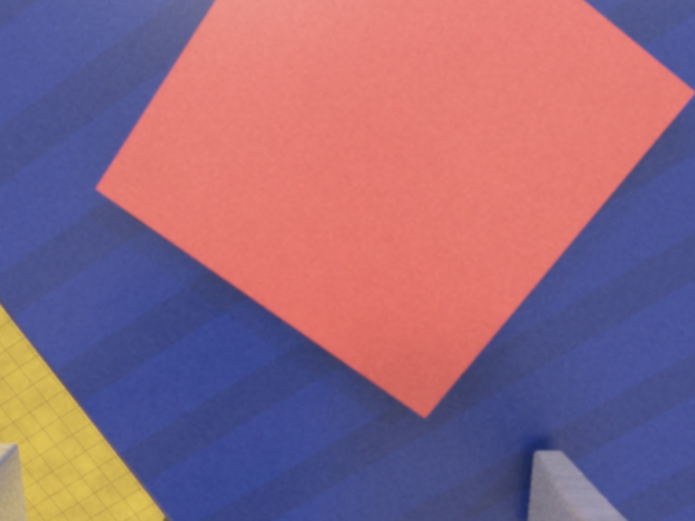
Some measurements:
Operator: Depth of the surface at 456,391 from the viewer?
Robot: Approx. 11.3 cm
Operator: Range to the surface at 183,374?
Robot: Approx. 11.2 cm
Operator: Estimate the camera's range to the tile at 392,146.
Robot: Approx. 9.7 cm
Operator: Which one's nearer, the surface at 6,413 or the surface at 205,127?
Robot: The surface at 205,127
Operator: Give the 3D distance separating the tile at 392,146 and the surface at 183,374.
Robot: Approx. 5.4 cm
Operator: How far does the camera sit from the surface at 657,24?
Robot: Approx. 10.2 cm
Operator: From the camera's point of view, which is nearer: the surface at 504,331 or the surface at 40,446?
Robot: The surface at 504,331
